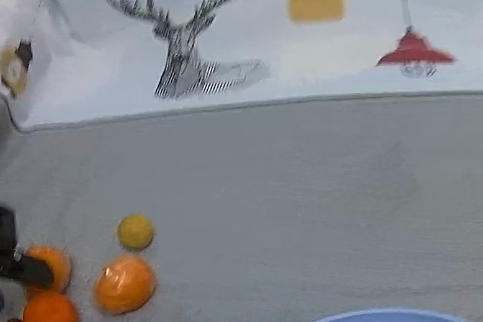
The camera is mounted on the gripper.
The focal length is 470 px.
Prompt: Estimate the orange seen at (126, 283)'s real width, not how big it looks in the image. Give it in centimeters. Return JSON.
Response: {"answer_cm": 4.3}

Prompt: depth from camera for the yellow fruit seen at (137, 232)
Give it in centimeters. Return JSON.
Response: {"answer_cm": 33.5}

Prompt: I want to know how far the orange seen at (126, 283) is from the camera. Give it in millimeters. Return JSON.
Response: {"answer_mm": 293}

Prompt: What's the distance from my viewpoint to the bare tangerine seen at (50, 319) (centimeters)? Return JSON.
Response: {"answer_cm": 28.7}

